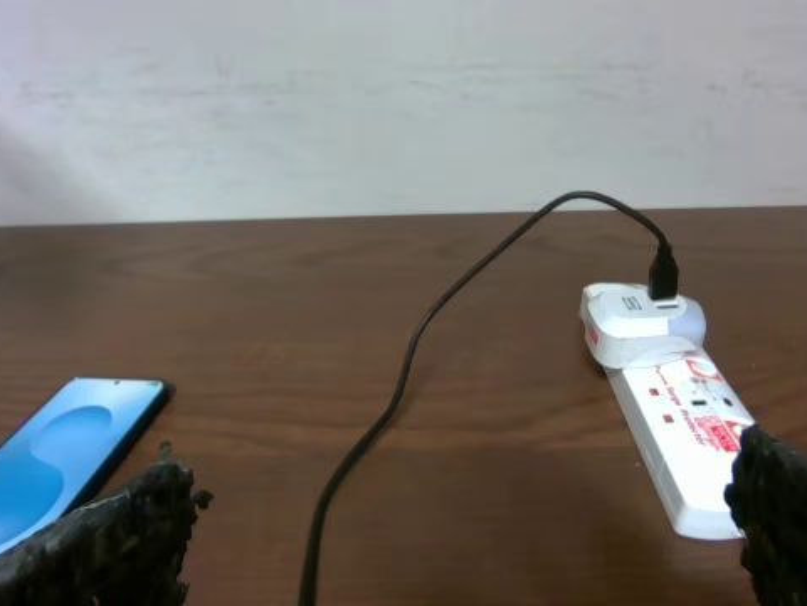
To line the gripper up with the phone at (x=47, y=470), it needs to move 22.0 cm left.
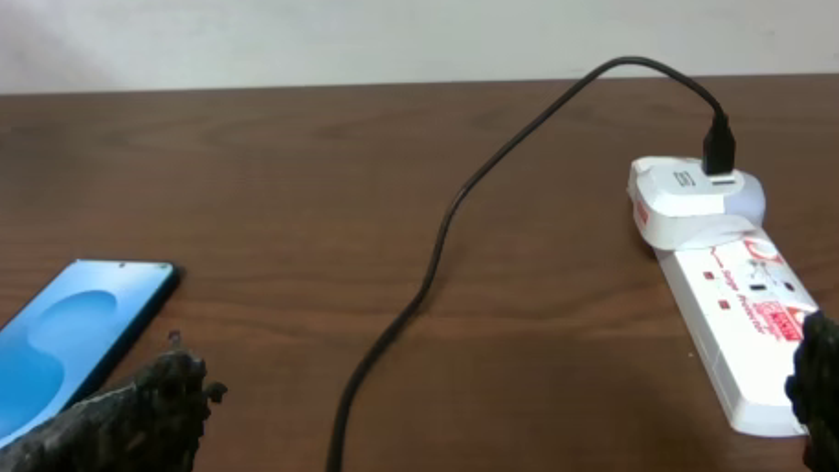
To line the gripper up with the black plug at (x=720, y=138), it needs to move 13.4 cm right.
